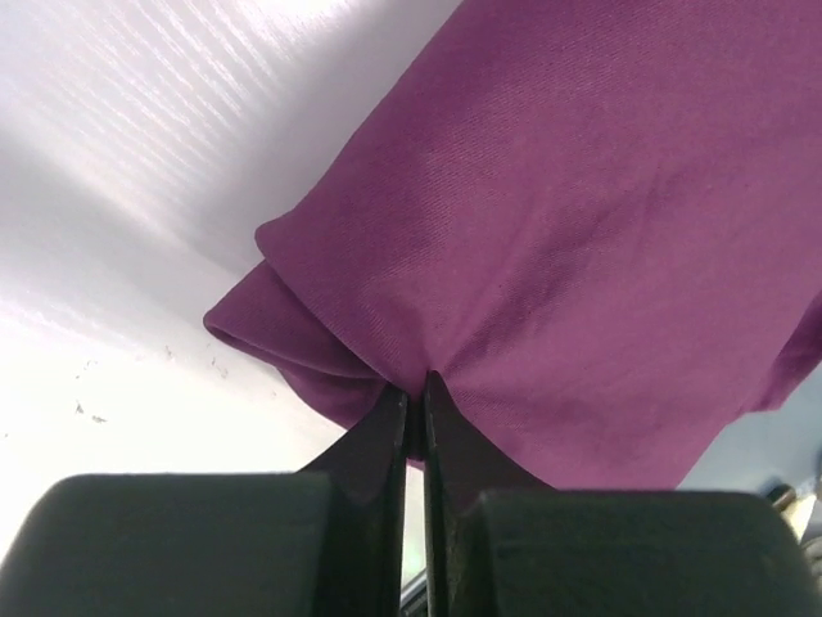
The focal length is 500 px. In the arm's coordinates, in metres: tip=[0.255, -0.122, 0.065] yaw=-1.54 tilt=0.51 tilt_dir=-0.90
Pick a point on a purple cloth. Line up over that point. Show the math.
Purple cloth: pixel (579, 233)
Going straight down, the gripper lands at: (357, 292)
Gap right in the image ≈ 0.069 m
Gap up in the image ≈ 0.029 m
Image right, in the arm's axes = (cos(yaw), sin(yaw)) = (cos(-1.54), sin(-1.54)) = (0.031, -1.000)
Image up, in the arm's axes = (-sin(yaw), cos(yaw)) = (1.000, 0.031)
Move = gap right × image right + gap up × image up = 0.069 × (0.031, -1.000) + 0.029 × (1.000, 0.031) = (0.031, -0.068) m
Goal = tip + move = (0.255, -0.122) + (0.031, -0.068) = (0.286, -0.190) m
Distance to move = √(0.031² + (-0.068)²) = 0.075 m
Lined up before moving (within 0.02 m)? 0.075 ≥ 0.02, so no
